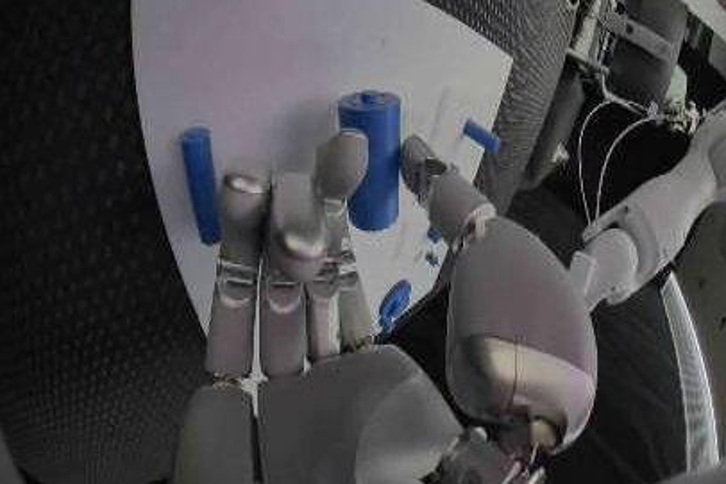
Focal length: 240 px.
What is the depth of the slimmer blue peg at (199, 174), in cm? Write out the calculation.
True size ≈ 4.9 cm
Edge pixels: (194, 129), (208, 244)
Apparent size = √((208 − 194)² + (244 − 129)²) = 116 px
Distance from the camera = focal length × true size ÷ apparent size = 240 × 4.9 ÷ 116 = 10.1 cm
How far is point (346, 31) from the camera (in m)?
0.126
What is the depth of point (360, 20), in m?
0.128
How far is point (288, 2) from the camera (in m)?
0.098
